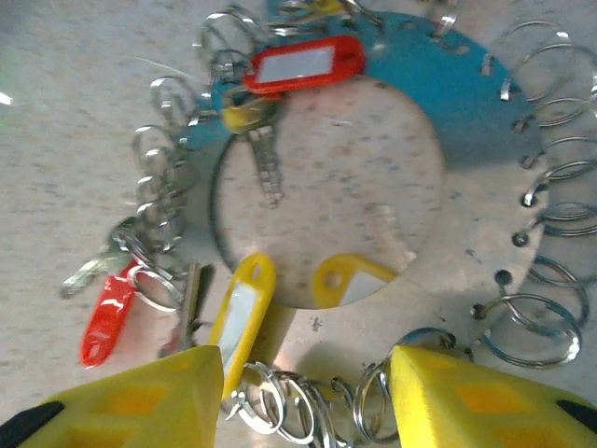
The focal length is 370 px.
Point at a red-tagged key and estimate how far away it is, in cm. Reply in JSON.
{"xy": [326, 61], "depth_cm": 13.5}
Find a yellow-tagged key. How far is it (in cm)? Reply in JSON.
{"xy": [249, 293], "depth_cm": 12.0}
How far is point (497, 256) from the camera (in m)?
0.11
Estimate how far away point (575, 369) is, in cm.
9.6
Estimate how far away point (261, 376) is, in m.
0.12
